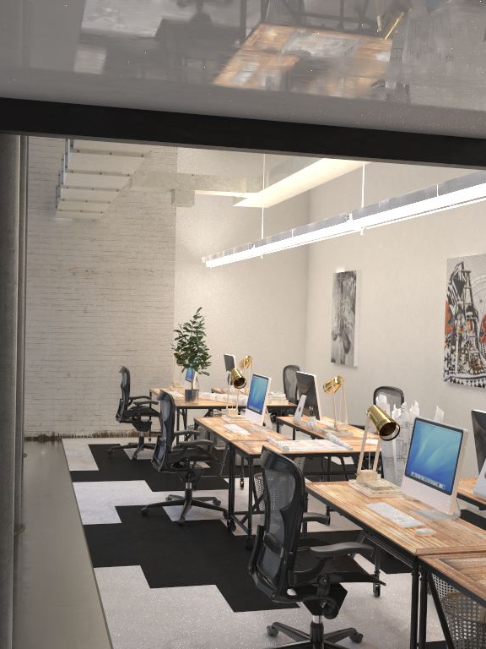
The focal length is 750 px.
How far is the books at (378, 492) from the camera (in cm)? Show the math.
Edges: (348, 481), (404, 496)
Real size ≈ 33.7 cm
Size in the image = √((404 - 348)² + (496 - 481)²) = 58 px
Distance from the camera = focal length × real size / size in the image = 750 × 33.7 / 58 = 435.8 cm
